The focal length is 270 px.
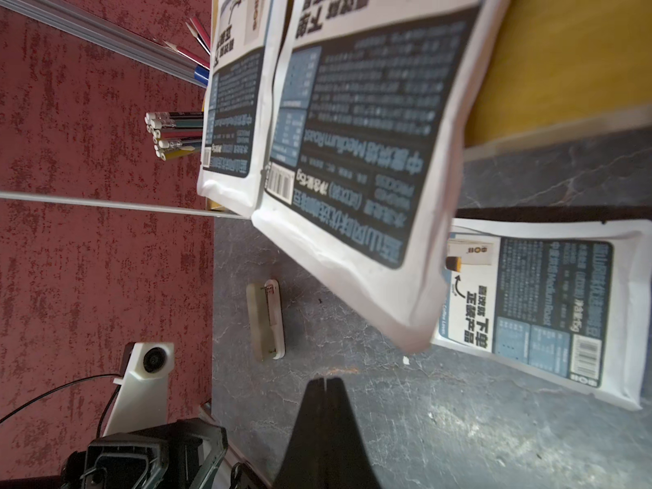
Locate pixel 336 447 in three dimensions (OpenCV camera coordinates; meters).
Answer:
(0.002, 0.044, 0.064)

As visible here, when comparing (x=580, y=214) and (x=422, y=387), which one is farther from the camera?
(x=422, y=387)

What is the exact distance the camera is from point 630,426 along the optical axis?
157 millimetres

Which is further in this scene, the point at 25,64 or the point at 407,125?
the point at 25,64

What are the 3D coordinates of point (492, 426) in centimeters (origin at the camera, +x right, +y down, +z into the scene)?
(12.3, 12.6, 20.7)

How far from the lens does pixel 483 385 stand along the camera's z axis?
0.693 feet

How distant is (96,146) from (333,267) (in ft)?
2.13

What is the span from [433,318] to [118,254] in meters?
0.65

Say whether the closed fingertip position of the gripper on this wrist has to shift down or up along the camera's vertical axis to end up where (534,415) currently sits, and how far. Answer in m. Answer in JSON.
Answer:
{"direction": "down", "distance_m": 0.059}

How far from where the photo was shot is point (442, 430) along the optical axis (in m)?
0.23

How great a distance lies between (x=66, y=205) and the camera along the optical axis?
0.49 metres

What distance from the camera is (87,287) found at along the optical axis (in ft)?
1.66

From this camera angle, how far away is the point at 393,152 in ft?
0.23

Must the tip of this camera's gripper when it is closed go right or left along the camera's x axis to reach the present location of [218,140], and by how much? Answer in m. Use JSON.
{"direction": "left", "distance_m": 0.062}

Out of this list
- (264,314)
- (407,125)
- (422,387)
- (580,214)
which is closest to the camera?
(407,125)

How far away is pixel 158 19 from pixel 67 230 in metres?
0.41

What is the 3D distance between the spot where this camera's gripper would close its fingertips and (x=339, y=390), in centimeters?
1.3

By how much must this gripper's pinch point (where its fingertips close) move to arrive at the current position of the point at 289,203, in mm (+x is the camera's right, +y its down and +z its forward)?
(-14, -64, 10)

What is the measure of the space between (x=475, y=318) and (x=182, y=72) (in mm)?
737

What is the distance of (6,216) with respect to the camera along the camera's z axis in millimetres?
438

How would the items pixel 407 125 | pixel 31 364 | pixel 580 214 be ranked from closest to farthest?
1. pixel 407 125
2. pixel 580 214
3. pixel 31 364

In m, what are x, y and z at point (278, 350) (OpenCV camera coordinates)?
(-0.068, 0.139, 0.390)

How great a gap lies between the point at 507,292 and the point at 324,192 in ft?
0.54

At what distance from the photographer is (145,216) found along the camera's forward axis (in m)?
0.57

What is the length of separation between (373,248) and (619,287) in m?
0.17

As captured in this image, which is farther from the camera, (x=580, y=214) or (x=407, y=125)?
(x=580, y=214)

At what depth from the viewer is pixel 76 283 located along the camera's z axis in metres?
0.49
